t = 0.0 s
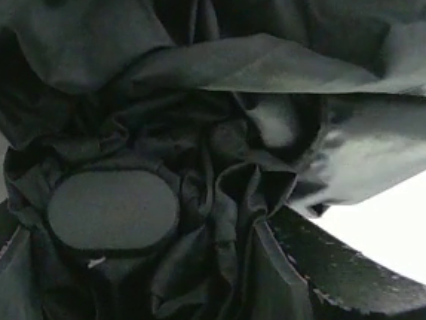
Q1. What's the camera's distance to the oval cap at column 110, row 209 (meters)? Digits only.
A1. 0.105

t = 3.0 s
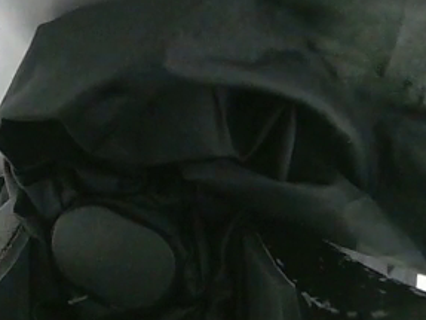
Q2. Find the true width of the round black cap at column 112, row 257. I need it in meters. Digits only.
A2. 0.022

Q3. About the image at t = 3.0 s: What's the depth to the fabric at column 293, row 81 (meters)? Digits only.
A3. 0.099

